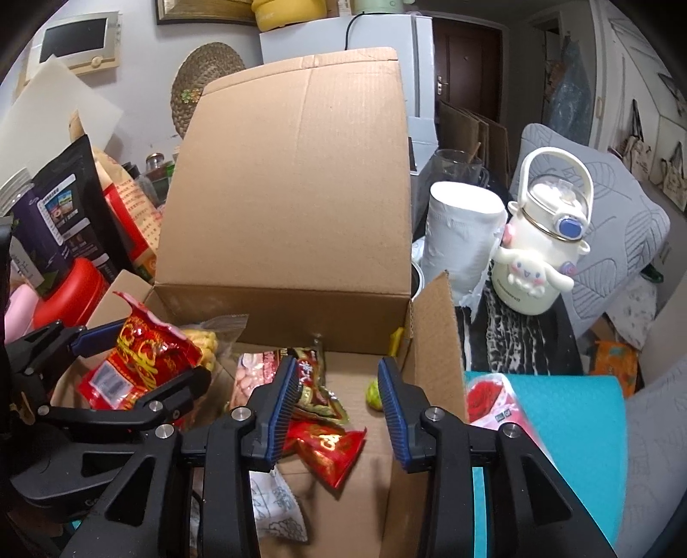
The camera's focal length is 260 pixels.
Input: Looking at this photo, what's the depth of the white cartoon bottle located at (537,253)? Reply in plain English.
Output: From where the picture was taken, the white cartoon bottle located at (537,253) is about 0.206 metres away.
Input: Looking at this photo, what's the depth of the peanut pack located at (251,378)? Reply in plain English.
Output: From where the picture was taken, the peanut pack located at (251,378) is about 0.181 metres away.
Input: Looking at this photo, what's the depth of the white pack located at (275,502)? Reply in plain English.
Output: From where the picture was taken, the white pack located at (275,502) is about 0.131 metres away.
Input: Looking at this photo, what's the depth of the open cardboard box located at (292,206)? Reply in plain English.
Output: From where the picture was taken, the open cardboard box located at (292,206) is about 0.188 metres away.
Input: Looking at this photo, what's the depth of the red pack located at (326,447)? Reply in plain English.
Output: From where the picture was taken, the red pack located at (326,447) is about 0.161 metres away.
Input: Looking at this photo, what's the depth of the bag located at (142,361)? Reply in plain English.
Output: From where the picture was taken, the bag located at (142,361) is about 0.115 metres away.
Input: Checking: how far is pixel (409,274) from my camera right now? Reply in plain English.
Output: The photo places pixel (409,274) at a depth of 0.174 metres.
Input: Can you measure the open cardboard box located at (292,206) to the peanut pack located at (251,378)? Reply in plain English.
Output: The segment joining the open cardboard box located at (292,206) and the peanut pack located at (251,378) has a length of 0.131 metres.
